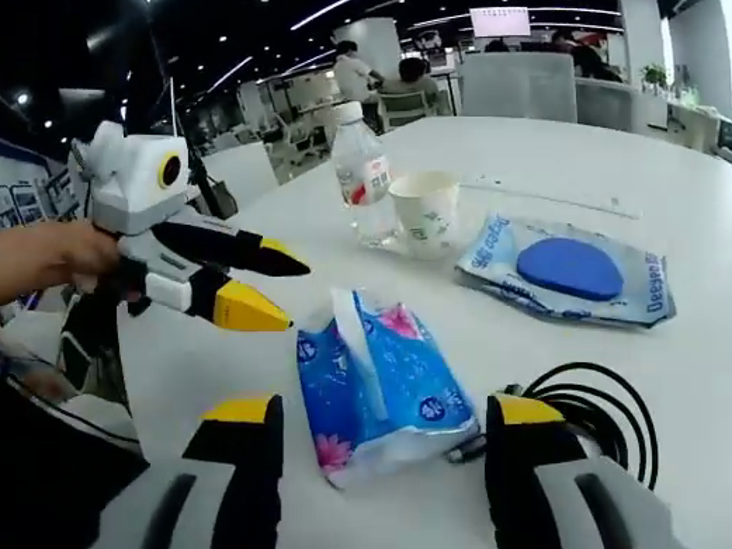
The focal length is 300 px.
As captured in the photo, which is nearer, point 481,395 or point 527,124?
point 481,395

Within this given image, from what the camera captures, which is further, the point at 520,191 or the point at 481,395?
the point at 520,191

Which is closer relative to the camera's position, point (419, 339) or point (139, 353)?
point (419, 339)

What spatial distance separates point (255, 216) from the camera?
604 mm

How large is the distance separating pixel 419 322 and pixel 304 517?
188 mm

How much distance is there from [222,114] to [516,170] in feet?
19.288

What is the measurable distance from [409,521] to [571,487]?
0.137 m

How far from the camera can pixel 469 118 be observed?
921 millimetres

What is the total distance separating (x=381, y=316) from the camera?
0.831ft

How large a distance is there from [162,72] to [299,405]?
38.39 inches

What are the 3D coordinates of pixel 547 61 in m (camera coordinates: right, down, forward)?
(0.685, -0.817, 0.758)

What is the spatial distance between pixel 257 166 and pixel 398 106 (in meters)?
1.459

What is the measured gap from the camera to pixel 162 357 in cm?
31.4

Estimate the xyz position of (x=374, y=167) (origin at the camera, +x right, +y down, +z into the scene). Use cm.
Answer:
(0.9, -11.7, 31.2)

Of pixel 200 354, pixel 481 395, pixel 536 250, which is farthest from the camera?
pixel 200 354

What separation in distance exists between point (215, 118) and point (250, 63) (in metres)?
1.325

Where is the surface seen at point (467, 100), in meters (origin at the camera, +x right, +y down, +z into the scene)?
(0.417, -0.727, 1.038)

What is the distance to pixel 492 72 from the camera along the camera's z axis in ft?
3.022

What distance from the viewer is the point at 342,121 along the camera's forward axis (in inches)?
11.35

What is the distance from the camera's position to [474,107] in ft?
3.387

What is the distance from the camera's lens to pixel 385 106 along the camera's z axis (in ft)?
8.488

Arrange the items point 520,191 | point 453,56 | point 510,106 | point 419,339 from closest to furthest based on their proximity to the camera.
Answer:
point 419,339, point 520,191, point 510,106, point 453,56

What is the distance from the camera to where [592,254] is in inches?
9.67
